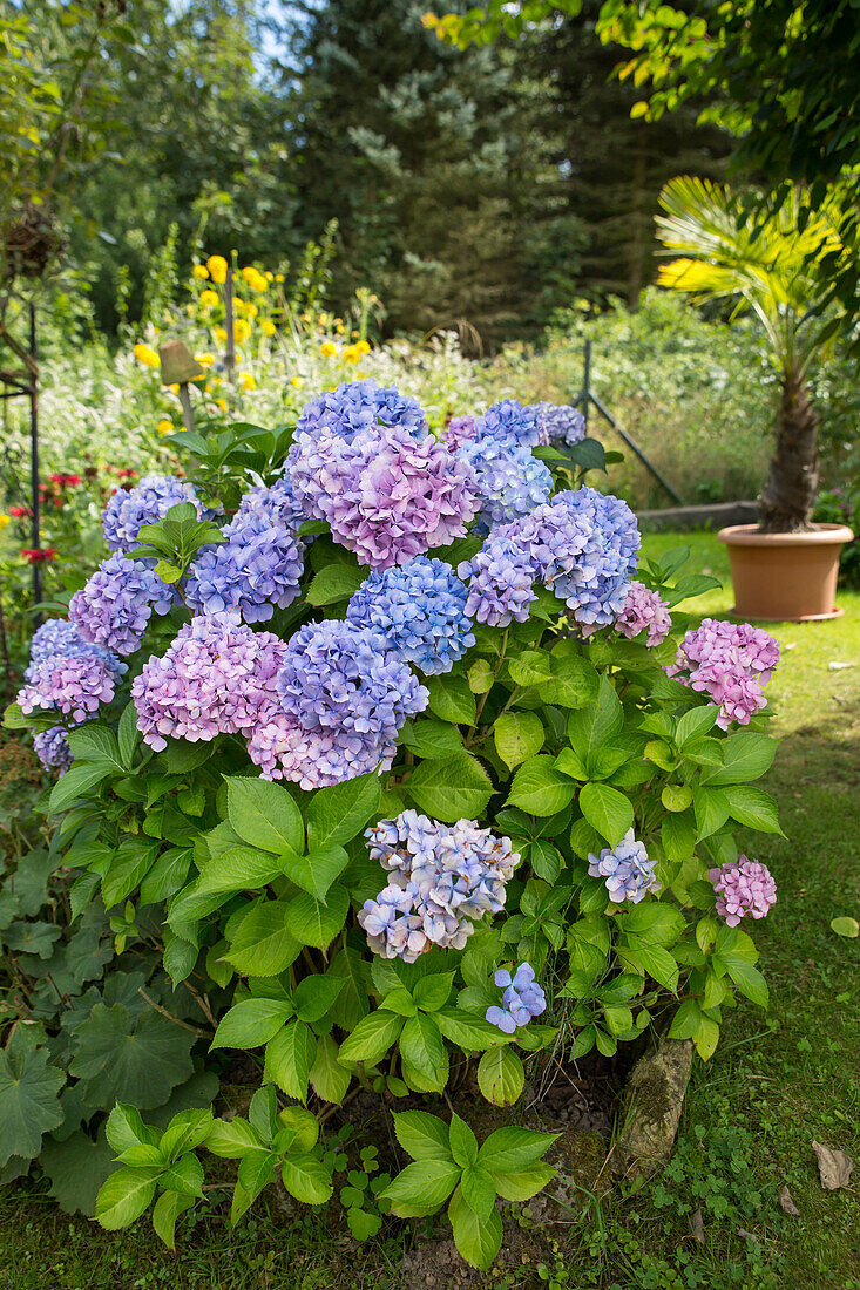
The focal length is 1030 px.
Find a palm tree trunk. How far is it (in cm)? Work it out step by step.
Position in the image: (792, 463)
Edge pixels: (784, 531), (800, 378)
Size in pixels = √((800 - 784)² + (531 - 378)²) = 154 px
Physical size ≈ 55.2 cm
Distance from the camera = focal length · physical size / size in pixels = 1030 · 55.2 / 154 = 369.2 cm
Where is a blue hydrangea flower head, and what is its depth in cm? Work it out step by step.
Position in the image: (415, 613)
Edge pixels: (366, 578), (471, 647)
Size in pixels = √((471 - 366)² + (647 - 578)²) = 126 px
Physical size ≈ 16.1 cm
Distance from the camera = focal length · physical size / size in pixels = 1030 · 16.1 / 126 = 131.6 cm
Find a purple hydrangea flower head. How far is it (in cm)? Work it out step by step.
Position in the image: (384, 491)
Edge pixels: (288, 467), (474, 514)
Size in pixels = √((474 - 288)² + (514 - 467)²) = 192 px
Physical size ≈ 25.6 cm
Distance from the camera = focal length · physical size / size in pixels = 1030 · 25.6 / 192 = 137.3 cm
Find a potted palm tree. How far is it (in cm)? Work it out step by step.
Position in the image: (793, 338)
Edge pixels: (723, 188), (805, 617)
Size in pixels = √((805 - 723)² + (617 - 188)²) = 437 px
Physical size ≈ 155.8 cm
Distance from the camera = focal length · physical size / size in pixels = 1030 · 155.8 / 437 = 367.2 cm
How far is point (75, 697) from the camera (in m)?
1.49
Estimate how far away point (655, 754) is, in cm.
139.5
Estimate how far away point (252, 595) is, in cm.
144.6
